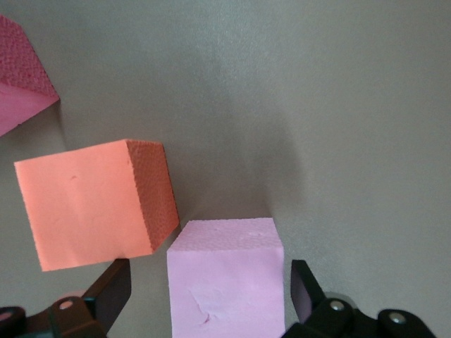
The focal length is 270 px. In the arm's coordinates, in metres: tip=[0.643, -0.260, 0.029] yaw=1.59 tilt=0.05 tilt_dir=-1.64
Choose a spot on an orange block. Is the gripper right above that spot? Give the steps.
Orange block: at (91, 204)
Going straight down, the gripper lands at: (210, 275)
Gap right in the picture ≈ -0.057 m
Gap up in the picture ≈ 0.049 m
Picture right, in the arm's axes = (cos(yaw), sin(yaw)) = (cos(1.59), sin(1.59)) = (-0.019, 1.000)
Picture up, in the arm's axes = (-sin(yaw), cos(yaw)) = (-1.000, -0.019)
Move = gap right × picture right + gap up × picture up = -0.057 × (-0.019, 1.000) + 0.049 × (-1.000, -0.019) = (-0.048, -0.058) m
Target = tip + move = (0.643, -0.260) + (-0.048, -0.058) = (0.595, -0.318) m
Length of the move = √((-0.048)² + (-0.058)²) = 0.075 m
Lined up (within 0.02 m)? 0.075 ≥ 0.02, so no
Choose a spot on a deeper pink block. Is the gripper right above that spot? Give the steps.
Deeper pink block: at (17, 77)
Going straight down, the gripper lands at: (210, 275)
Gap right in the picture ≈ -0.115 m
Gap up in the picture ≈ 0.122 m
Picture right, in the arm's axes = (cos(yaw), sin(yaw)) = (cos(1.59), sin(1.59)) = (-0.019, 1.000)
Picture up, in the arm's axes = (-sin(yaw), cos(yaw)) = (-1.000, -0.019)
Move = gap right × picture right + gap up × picture up = -0.115 × (-0.019, 1.000) + 0.122 × (-1.000, -0.019) = (-0.120, -0.117) m
Target = tip + move = (0.643, -0.260) + (-0.120, -0.117) = (0.523, -0.377) m
Length of the move = √((-0.120)² + (-0.117)²) = 0.168 m
Lined up (within 0.02 m)? 0.168 ≥ 0.02, so no
